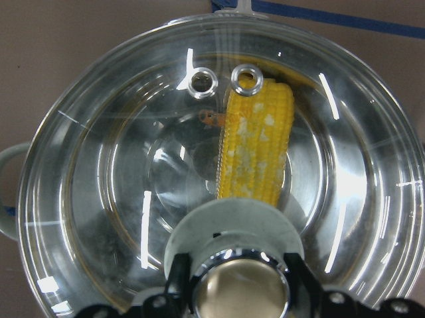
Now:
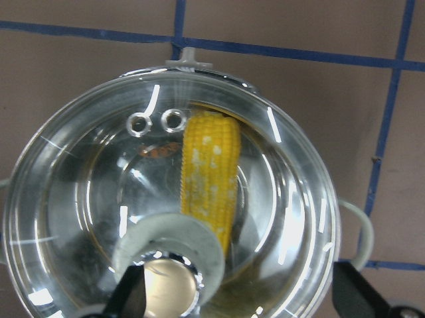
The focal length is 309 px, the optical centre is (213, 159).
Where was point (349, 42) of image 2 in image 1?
[409, 9]
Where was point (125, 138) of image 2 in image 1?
[156, 105]
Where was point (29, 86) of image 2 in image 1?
[45, 44]
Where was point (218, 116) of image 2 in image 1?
[272, 81]
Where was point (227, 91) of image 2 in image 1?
[297, 44]
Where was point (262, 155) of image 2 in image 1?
[311, 131]
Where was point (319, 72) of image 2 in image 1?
[373, 42]
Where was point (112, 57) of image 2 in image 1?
[141, 14]
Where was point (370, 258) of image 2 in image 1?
hidden
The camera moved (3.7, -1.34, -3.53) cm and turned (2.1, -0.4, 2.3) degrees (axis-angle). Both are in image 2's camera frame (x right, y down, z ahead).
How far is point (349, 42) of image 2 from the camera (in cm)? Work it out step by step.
In image 1: (409, 9)
Lens distortion: small
With the camera's turn undone = (409, 9) rotated by (-2.1, 0.4, -2.3) degrees = (403, 15)
Parallax in x = 403 - 349 = 54 px
Pixels from centre = 403 - 213 = 190 px
Depth = (focal length × move right - pixels from centre × move ahead) / parallax = (309 × 3.7 - 190 × (-3.53)) / 54 = (1143.3 - (-670.7)) / 54 = 1814 / 54 = 33.6 cm
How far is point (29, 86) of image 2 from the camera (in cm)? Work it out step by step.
In image 1: (45, 44)
Lens distortion: small
With the camera's turn undone = (45, 44) rotated by (-2.1, 0.4, -2.3) degrees = (46, 64)
Parallax in y = 64 - 86 = -22 px
Pixels from centre = 64 - 159 = -95 px
Depth = (focal length × move down - pixels from centre × move ahead) / parallax = (309 × (-1.34) - (-95) × (-3.53)) / (-22) = (-414.06 - 335.35) / (-22) = -749.41 / (-22) = 34.1 cm
